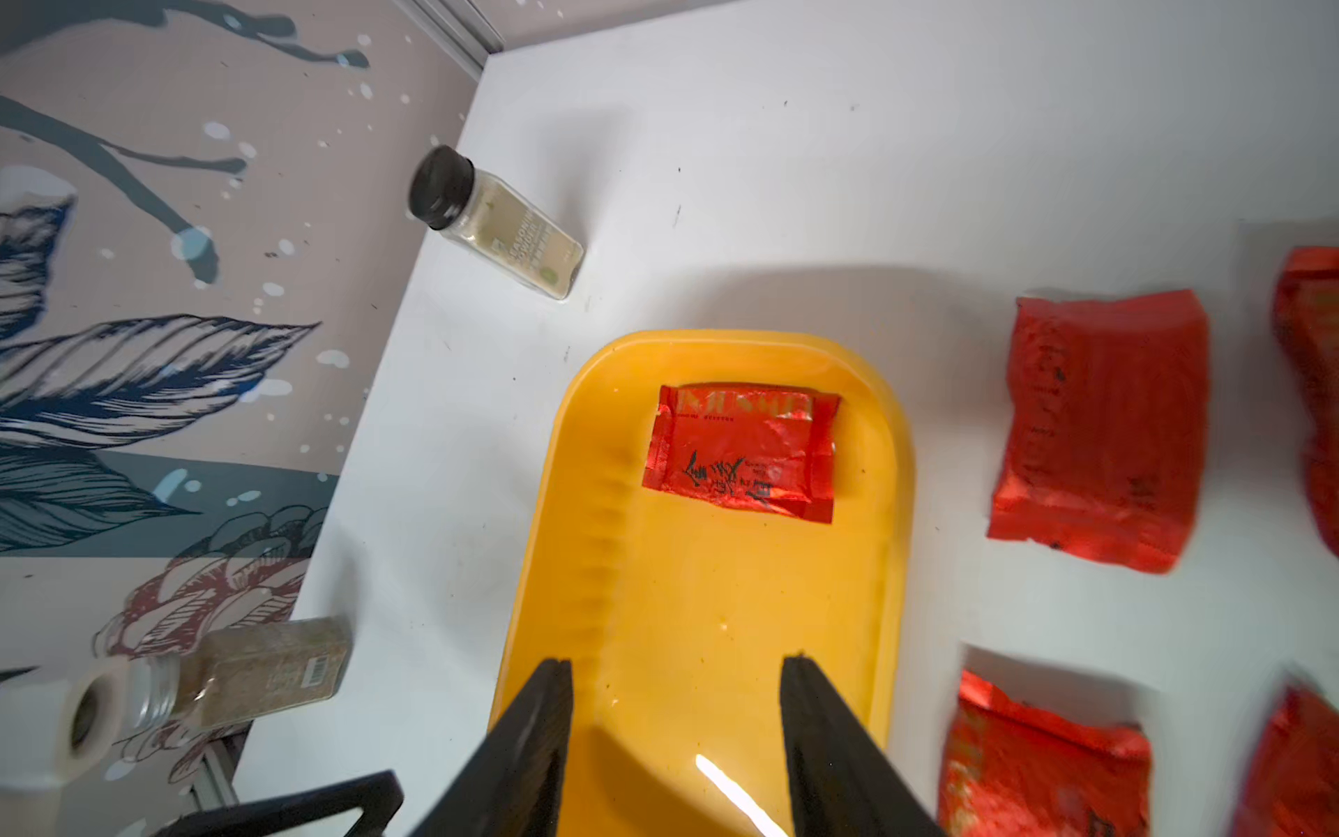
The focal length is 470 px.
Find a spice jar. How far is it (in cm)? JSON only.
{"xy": [462, 199], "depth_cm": 26.3}
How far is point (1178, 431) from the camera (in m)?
0.16
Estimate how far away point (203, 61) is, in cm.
35.8
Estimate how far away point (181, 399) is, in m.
0.40
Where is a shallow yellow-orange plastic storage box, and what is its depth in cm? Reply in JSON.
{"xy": [671, 591], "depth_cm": 25.1}
